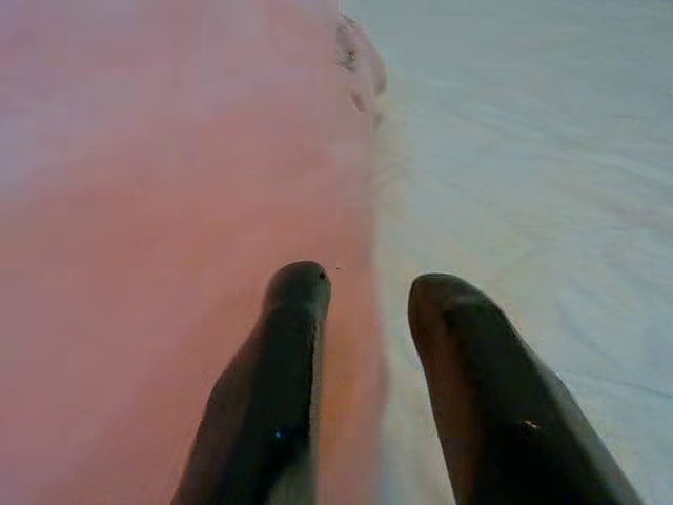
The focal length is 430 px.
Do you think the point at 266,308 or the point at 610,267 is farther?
the point at 610,267

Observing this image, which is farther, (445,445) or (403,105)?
(403,105)

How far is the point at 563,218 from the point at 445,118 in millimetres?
135

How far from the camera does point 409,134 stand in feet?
1.100

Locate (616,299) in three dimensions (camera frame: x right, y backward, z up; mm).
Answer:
(146, -224, -26)

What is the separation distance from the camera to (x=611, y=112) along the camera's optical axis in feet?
1.249

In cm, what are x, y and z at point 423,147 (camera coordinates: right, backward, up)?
(6.5, -32.2, 7.5)

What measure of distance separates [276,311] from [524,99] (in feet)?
1.287

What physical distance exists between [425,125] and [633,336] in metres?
0.211

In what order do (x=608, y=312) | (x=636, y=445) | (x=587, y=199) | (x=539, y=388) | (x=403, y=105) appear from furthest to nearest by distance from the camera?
1. (x=403, y=105)
2. (x=587, y=199)
3. (x=608, y=312)
4. (x=636, y=445)
5. (x=539, y=388)

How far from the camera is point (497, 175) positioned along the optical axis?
0.302m

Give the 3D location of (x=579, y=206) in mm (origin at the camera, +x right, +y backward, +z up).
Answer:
(159, -280, 27)

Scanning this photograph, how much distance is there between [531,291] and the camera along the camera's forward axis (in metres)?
0.224

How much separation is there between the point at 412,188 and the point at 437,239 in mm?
49

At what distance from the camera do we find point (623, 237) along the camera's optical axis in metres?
0.260

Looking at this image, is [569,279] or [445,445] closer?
[445,445]

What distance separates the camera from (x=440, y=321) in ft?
0.264

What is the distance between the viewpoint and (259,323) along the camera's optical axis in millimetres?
74

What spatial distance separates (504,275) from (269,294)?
182 mm

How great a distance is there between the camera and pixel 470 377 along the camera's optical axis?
0.065 meters

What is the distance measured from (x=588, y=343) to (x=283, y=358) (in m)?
0.190

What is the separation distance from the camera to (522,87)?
0.410m

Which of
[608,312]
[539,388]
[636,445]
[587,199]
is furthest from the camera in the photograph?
[587,199]
